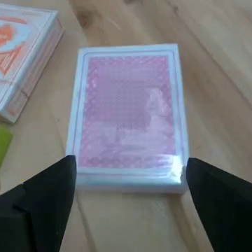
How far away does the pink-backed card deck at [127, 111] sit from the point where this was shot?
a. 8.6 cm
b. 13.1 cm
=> b. 13.1 cm
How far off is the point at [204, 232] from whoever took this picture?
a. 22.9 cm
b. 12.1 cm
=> b. 12.1 cm
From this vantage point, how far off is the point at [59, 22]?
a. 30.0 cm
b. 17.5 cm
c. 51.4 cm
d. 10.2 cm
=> b. 17.5 cm
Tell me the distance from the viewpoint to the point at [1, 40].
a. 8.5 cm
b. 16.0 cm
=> b. 16.0 cm
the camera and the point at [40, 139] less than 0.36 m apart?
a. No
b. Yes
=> b. Yes
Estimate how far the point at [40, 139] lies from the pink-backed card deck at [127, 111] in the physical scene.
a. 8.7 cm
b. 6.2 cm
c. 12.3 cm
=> b. 6.2 cm
